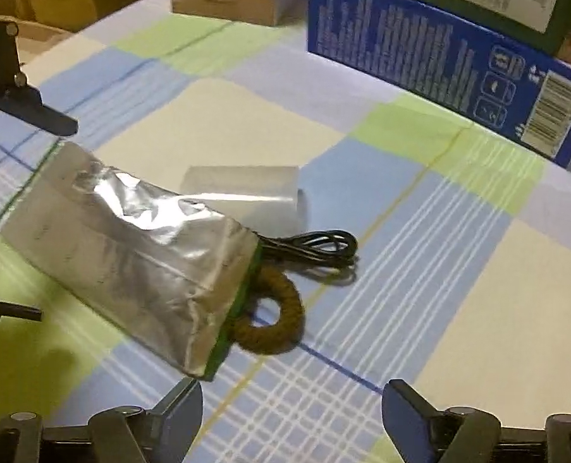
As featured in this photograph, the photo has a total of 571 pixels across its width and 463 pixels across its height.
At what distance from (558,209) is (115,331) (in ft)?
1.093

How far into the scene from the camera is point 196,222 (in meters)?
0.243

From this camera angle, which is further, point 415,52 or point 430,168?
point 415,52

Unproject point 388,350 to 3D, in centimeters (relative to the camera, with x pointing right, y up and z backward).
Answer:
(5.8, -6.6, -25.5)

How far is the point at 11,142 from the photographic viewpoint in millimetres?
367

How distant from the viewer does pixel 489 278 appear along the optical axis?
0.289 metres

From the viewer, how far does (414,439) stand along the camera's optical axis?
100 mm

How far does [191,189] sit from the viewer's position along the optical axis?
29.3 cm

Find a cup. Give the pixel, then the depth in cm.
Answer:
(239,193), 29.0 cm

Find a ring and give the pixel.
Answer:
(271, 323)

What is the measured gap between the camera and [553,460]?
66 millimetres

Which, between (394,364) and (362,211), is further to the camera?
(362,211)

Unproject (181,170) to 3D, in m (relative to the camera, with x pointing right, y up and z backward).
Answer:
(-0.076, 0.045, -0.342)

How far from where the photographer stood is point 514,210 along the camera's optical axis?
0.330 metres

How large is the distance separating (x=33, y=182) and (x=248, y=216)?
152 mm

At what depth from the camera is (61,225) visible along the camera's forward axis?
0.849 ft

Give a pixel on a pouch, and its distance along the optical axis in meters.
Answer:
(141, 256), 0.238 meters

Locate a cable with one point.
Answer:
(312, 247)

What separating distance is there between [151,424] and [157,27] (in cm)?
50.0

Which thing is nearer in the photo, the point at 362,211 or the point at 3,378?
the point at 3,378

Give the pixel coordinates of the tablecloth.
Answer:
[420,282]

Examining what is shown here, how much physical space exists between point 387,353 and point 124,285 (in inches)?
5.81
